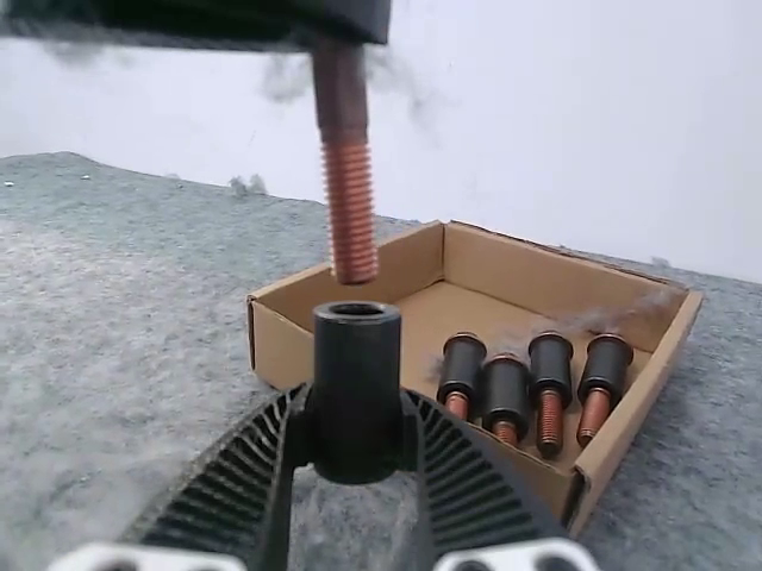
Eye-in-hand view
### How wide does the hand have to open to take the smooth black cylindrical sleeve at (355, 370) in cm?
1.9 cm

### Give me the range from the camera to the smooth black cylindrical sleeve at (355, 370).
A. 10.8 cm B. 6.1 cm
A. 10.8 cm

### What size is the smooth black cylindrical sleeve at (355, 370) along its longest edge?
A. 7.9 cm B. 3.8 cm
B. 3.8 cm

